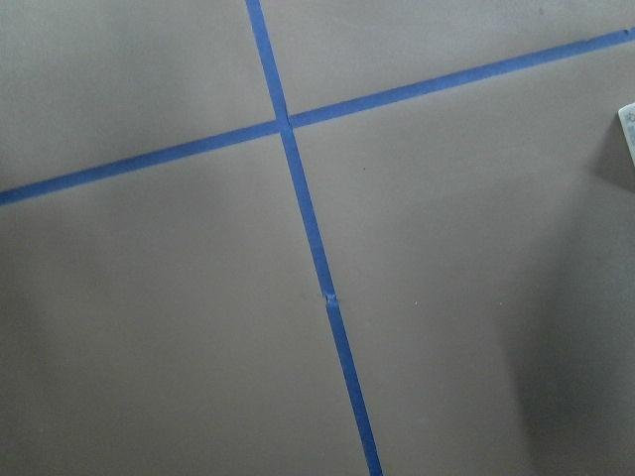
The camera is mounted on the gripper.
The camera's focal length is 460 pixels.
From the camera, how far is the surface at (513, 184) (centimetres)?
34.9cm
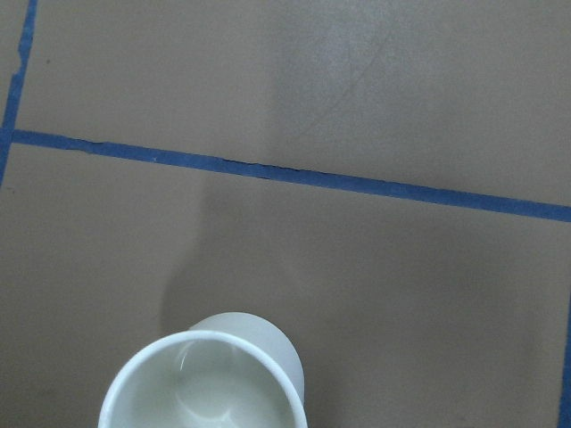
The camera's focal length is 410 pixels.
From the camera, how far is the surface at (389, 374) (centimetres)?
25.2cm
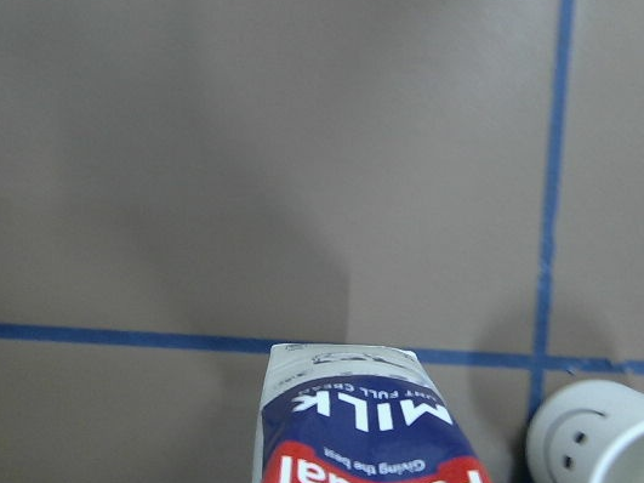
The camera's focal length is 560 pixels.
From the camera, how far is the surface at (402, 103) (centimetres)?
35.8cm
